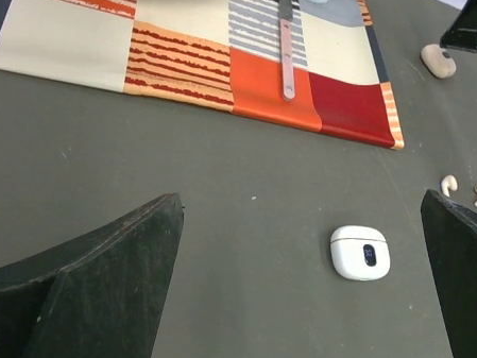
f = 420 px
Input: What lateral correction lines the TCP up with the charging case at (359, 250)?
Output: Right: 1.9 inches.
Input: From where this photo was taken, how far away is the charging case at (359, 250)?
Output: 13.4 inches.
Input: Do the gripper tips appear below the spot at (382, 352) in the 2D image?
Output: No.
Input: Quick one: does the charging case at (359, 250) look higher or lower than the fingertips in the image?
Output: Lower.
